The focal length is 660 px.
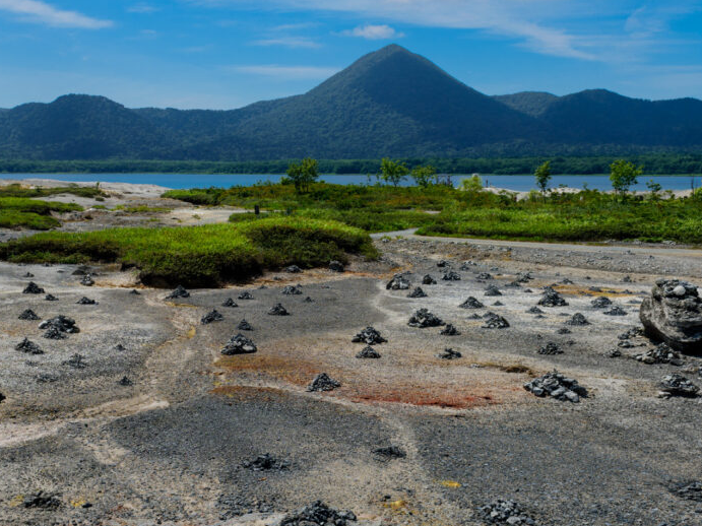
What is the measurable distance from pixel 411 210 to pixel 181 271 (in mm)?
50168

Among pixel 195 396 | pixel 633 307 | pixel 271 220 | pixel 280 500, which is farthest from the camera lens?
pixel 271 220

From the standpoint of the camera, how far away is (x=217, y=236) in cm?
3766

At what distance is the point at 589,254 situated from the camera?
44129 mm

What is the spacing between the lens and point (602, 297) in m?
27.8

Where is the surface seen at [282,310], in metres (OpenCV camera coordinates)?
(-2.66, 1.83, 25.10)

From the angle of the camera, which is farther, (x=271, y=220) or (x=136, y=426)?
(x=271, y=220)

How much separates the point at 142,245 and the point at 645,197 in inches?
2571

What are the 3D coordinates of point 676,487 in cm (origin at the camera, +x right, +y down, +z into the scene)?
(504, 356, 1106)

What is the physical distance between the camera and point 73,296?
25512 millimetres

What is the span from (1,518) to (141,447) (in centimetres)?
328

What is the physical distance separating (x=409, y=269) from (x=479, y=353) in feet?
64.3

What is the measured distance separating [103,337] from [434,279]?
60.3 ft

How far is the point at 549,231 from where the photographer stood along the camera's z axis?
54.3 m

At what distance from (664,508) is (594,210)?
58.2m

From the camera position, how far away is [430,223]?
6019 centimetres

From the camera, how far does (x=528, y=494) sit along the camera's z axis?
10597mm

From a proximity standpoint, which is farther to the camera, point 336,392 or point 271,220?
point 271,220

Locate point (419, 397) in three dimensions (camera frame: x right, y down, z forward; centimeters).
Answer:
(152, 312, 1540)

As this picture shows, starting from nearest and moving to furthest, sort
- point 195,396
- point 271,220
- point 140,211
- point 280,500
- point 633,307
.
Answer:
point 280,500 → point 195,396 → point 633,307 → point 271,220 → point 140,211

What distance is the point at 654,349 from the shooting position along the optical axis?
19.1 metres

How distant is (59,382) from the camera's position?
1495 centimetres

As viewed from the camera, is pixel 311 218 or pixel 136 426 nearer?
pixel 136 426
